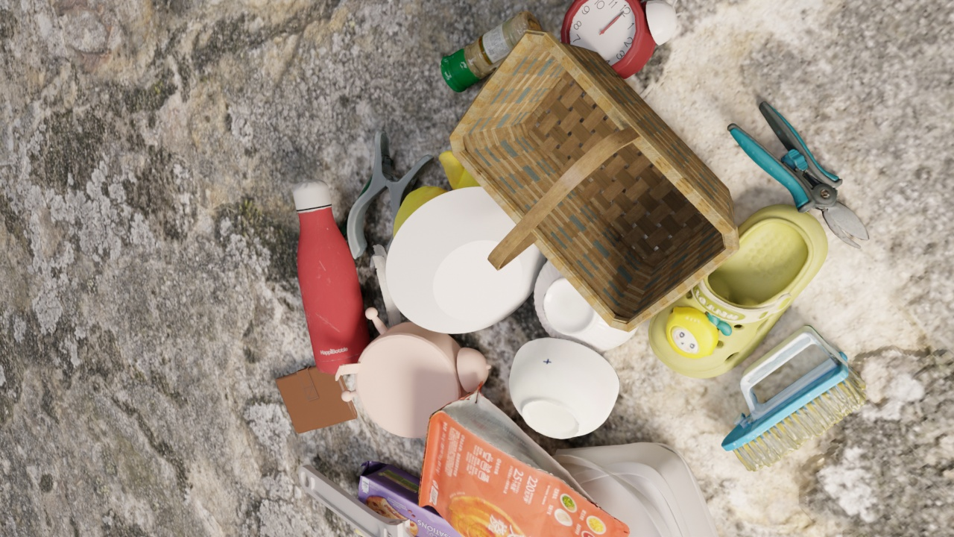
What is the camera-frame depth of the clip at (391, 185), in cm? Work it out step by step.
Edge pixels: (383, 132), (355, 259)
Physical span across the line of sight ≈ 15.6 cm
Span in the image = √((383 − 355)² + (259 − 132)²) = 130 px
Focal length ≈ 680 px
Depth = focal length × physical span / span in the image = 680 × 15.6 / 130 = 81.6 cm
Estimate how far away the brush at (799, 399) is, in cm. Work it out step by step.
Edge pixels: (722, 444), (848, 359)
Physical span across the line of sight ≈ 13.6 cm
Span in the image = √((848 − 722)² + (444 − 359)²) = 152 px
Depth = focal length × physical span / span in the image = 680 × 13.6 / 152 = 60.8 cm
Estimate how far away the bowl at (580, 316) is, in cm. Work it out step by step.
Edge pixels: (538, 274), (626, 342)
Physical span across the line of sight ≈ 11.3 cm
Span in the image = √((626 − 538)² + (342 − 274)²) = 111 px
Depth = focal length × physical span / span in the image = 680 × 11.3 / 111 = 69.2 cm
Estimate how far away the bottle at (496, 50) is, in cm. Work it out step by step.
Edge pixels: (444, 79), (539, 23)
Physical span across the line of sight ≈ 11.6 cm
Span in the image = √((539 − 444)² + (79 − 23)²) = 110 px
Depth = focal length × physical span / span in the image = 680 × 11.6 / 110 = 71.7 cm
